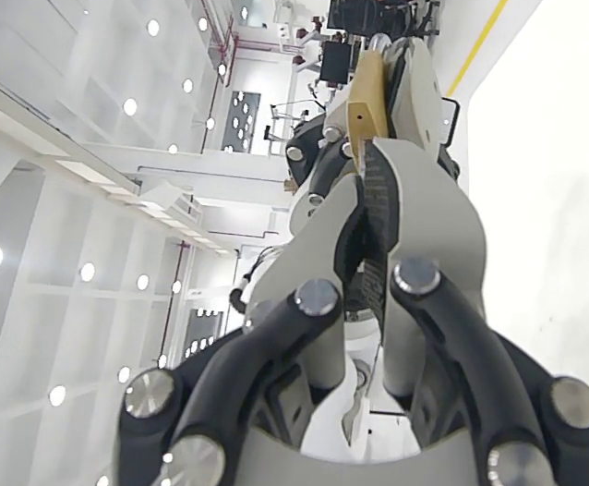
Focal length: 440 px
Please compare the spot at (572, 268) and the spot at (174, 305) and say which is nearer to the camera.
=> spot at (572, 268)
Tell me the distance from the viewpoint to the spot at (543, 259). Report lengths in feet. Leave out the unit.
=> 1.4
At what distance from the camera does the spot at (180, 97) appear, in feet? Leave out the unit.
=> 21.7
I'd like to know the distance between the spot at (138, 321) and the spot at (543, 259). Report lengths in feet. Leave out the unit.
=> 22.0
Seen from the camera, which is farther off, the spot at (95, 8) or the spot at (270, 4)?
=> spot at (270, 4)
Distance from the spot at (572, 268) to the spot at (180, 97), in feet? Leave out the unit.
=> 22.7
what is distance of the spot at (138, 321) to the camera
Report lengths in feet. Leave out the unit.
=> 21.7
